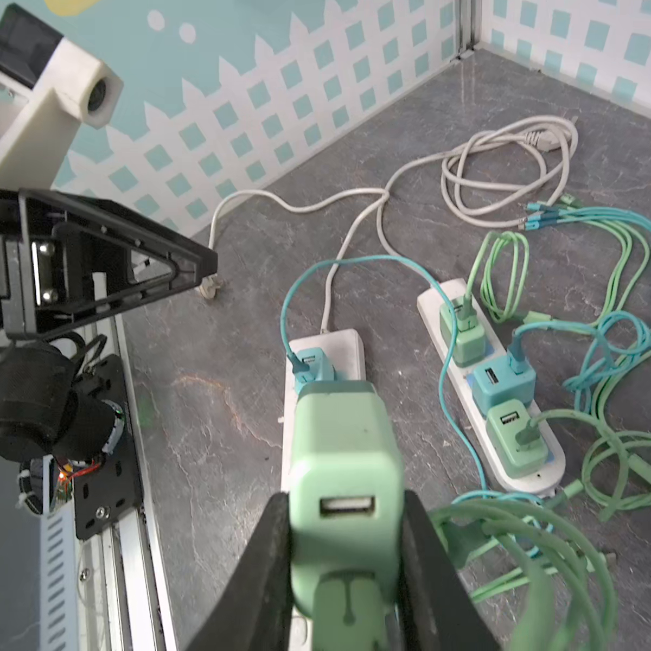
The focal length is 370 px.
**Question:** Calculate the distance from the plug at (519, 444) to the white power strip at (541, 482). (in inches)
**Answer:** 2.3 inches

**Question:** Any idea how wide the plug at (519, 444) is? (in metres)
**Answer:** 0.031 metres

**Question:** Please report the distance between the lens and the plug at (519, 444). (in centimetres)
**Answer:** 23.7 centimetres

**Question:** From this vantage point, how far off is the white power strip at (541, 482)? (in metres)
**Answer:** 0.269 metres

